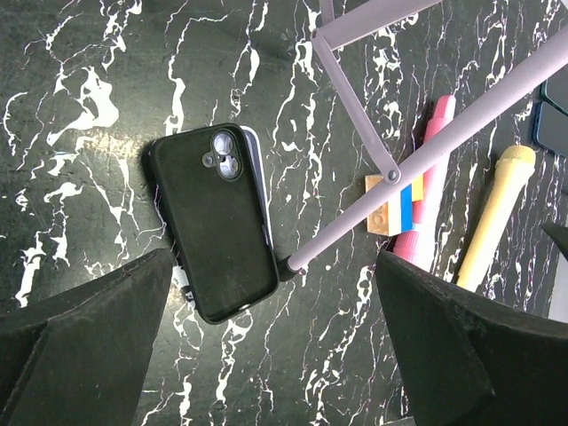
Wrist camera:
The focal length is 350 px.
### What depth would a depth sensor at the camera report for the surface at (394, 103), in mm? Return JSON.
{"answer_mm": 394}

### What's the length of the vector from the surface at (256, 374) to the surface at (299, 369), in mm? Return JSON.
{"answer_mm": 53}

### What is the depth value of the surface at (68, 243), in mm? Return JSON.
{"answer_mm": 236}

